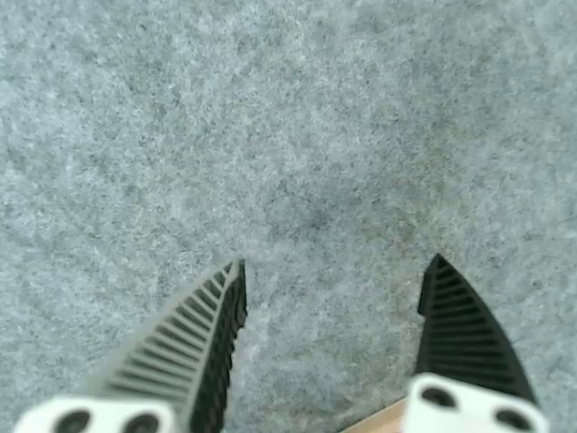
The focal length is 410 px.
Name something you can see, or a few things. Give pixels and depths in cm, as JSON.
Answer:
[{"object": "counter", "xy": [289, 135], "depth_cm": 16.8}]

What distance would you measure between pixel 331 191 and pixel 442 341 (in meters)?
0.102

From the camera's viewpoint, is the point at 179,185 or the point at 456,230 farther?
the point at 456,230

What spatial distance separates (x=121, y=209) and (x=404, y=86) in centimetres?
12.7

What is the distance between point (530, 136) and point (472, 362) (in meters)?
0.149

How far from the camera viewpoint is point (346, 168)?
0.177 meters

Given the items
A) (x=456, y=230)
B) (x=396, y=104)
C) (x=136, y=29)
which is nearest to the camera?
(x=136, y=29)

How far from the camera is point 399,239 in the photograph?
0.632 feet

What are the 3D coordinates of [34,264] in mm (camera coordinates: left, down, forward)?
(102, 19, 165)

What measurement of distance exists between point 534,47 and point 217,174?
0.146 metres

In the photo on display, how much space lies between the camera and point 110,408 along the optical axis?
0.069m

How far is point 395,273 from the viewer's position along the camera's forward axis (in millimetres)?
197

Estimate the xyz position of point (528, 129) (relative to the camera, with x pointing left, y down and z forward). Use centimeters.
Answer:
(-10.9, -3.9, 18.8)

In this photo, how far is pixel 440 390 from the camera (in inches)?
2.73

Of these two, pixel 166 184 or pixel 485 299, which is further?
pixel 485 299

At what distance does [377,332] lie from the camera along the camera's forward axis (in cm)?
20.6

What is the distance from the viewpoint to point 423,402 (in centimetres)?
6.7

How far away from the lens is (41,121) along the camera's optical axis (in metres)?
0.151
